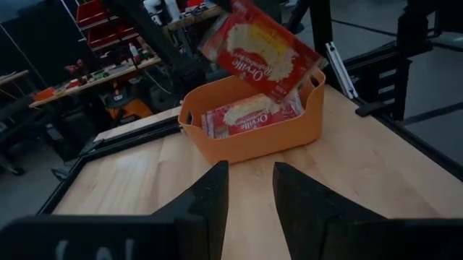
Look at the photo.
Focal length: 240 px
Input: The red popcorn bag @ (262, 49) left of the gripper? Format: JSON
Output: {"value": false}
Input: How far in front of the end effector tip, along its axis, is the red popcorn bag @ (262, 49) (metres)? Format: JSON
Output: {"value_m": 0.272}
